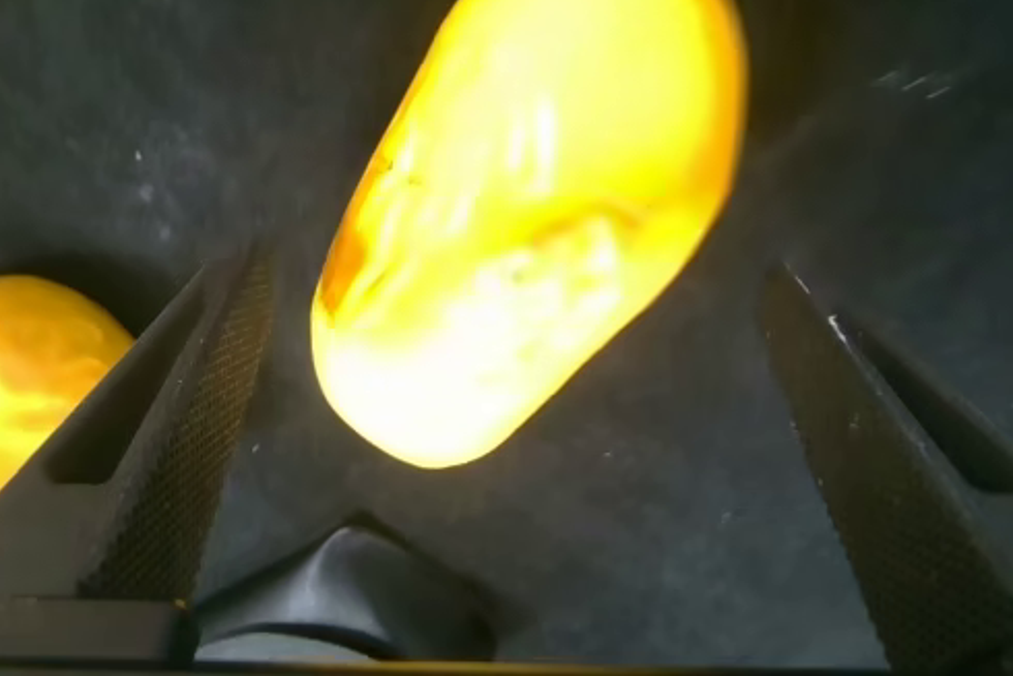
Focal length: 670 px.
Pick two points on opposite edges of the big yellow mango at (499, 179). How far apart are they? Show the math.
True span ≈ 5.4 cm
Opposite edges: (390, 122), (675, 272)
Span in pixels = √((675 − 390)² + (272 − 122)²) = 322 px
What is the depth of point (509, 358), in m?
0.121
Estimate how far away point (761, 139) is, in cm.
13.9
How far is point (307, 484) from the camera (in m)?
0.216
